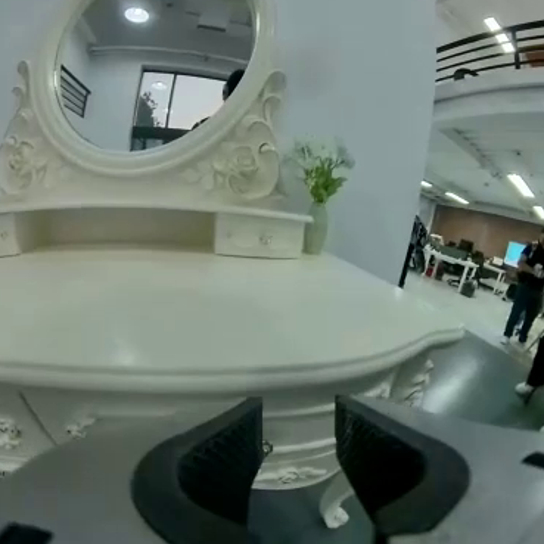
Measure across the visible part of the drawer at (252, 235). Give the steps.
Actual size ≈ 16.7 cm
Endpoints: (216, 233), (303, 240)
Apparent size = √((303 − 216)² + (240 − 233)²) = 87 px
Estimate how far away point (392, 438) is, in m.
0.060
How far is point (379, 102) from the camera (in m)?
0.524
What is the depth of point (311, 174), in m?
0.435
